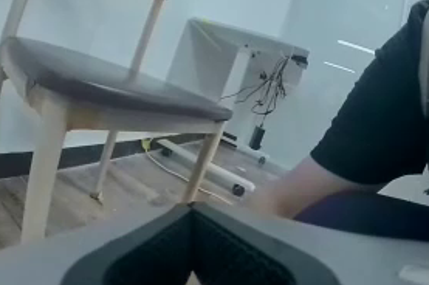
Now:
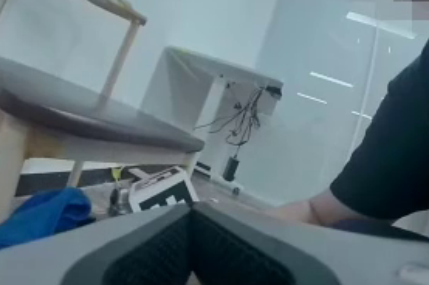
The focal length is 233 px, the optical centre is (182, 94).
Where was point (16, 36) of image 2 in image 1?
[43, 18]
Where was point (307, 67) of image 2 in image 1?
[334, 35]
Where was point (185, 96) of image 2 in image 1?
[210, 67]
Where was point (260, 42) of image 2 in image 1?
[286, 11]
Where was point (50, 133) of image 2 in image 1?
[89, 106]
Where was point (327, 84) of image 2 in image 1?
[355, 53]
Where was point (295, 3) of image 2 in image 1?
out of view
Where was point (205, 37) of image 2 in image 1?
[228, 8]
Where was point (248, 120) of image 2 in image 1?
[274, 89]
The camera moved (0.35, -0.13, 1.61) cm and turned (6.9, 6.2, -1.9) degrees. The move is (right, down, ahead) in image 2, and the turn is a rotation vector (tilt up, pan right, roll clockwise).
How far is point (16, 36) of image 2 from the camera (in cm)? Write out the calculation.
In image 1: (43, 18)
Lens distortion: too large to triangulate
Depth by eye ≈ 52.4 cm
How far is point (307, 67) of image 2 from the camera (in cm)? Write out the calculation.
In image 1: (334, 35)
Lens distortion: too large to triangulate
Depth by eye ≈ 203.5 cm
